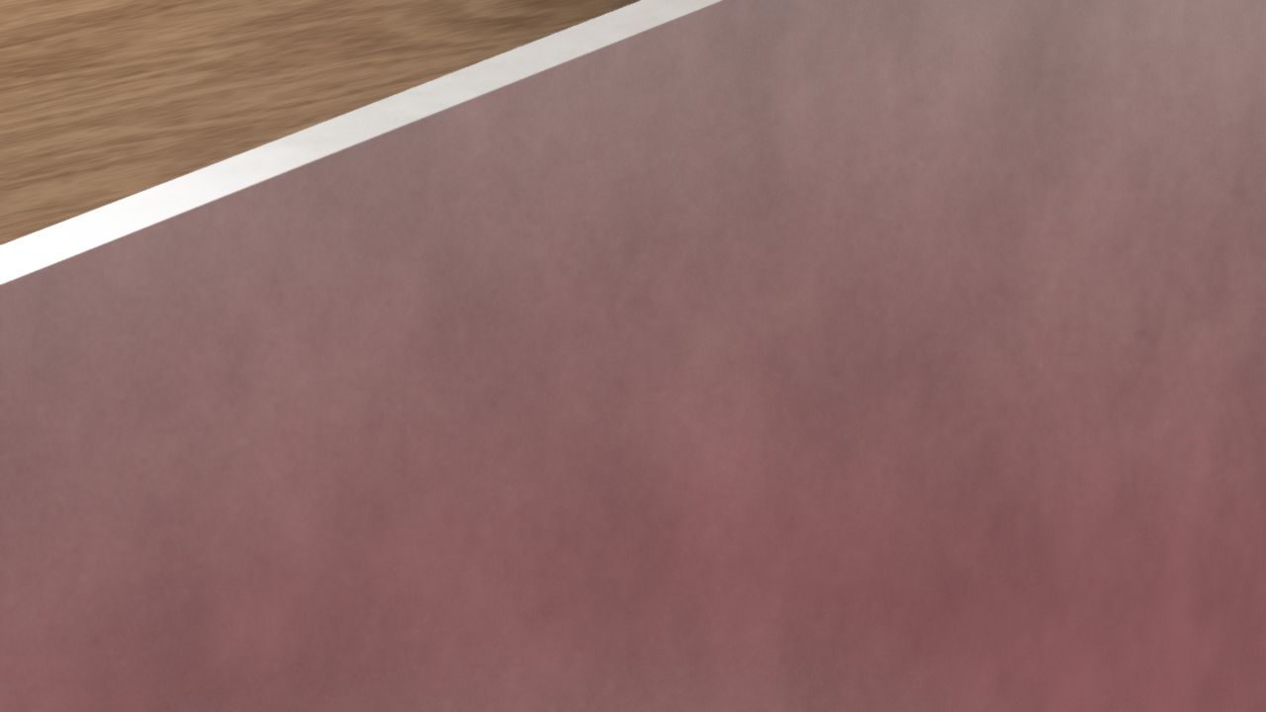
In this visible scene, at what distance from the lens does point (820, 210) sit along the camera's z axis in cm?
122.1

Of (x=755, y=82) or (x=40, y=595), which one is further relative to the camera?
(x=755, y=82)

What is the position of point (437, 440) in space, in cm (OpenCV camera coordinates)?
(-4.5, 2.0, 109.5)

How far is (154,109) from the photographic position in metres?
1.76

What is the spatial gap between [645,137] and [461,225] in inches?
2.97

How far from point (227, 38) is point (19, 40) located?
0.09m

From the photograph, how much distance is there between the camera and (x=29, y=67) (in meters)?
1.73

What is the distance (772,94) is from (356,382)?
0.18m

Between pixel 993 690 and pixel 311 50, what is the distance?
0.56m

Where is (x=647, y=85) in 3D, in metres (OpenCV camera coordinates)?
(0.003, -0.065, 1.149)

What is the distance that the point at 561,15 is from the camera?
1.86 metres

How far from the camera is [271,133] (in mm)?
1796

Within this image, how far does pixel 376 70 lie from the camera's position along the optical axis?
1.82m

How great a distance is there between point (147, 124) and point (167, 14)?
0.04 meters

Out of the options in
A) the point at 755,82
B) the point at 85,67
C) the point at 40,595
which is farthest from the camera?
the point at 85,67

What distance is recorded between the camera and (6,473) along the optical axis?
973mm

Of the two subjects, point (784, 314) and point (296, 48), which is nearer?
point (784, 314)

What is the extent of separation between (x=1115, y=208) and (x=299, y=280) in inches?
14.64

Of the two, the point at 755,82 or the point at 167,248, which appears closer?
the point at 167,248

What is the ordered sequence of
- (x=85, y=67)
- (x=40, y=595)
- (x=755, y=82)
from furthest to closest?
(x=85, y=67) > (x=755, y=82) > (x=40, y=595)

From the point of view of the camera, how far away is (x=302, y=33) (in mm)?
1795

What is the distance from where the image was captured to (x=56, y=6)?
173.3 centimetres

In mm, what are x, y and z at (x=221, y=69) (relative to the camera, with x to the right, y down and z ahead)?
(-154, -107, 1778)
